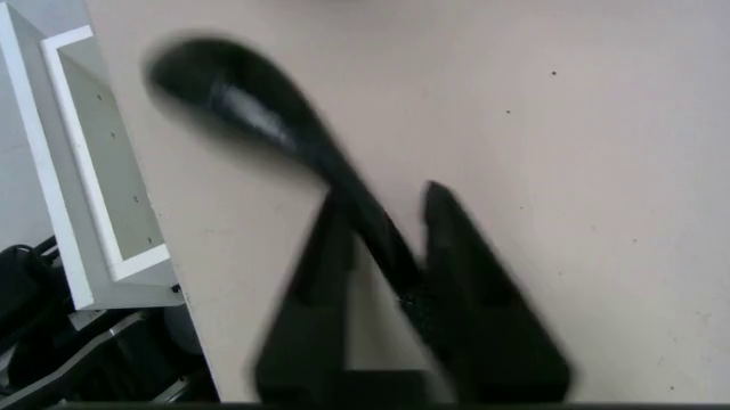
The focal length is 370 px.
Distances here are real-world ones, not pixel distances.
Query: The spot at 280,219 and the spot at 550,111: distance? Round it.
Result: roughly 4 in
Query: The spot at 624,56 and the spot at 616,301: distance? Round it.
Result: roughly 3 in
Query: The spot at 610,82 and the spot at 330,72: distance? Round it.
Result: roughly 4 in
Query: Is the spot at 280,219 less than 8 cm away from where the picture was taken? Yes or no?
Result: no
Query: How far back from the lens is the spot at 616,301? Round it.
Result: It's 4 in away.
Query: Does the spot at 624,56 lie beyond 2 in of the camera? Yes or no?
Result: yes
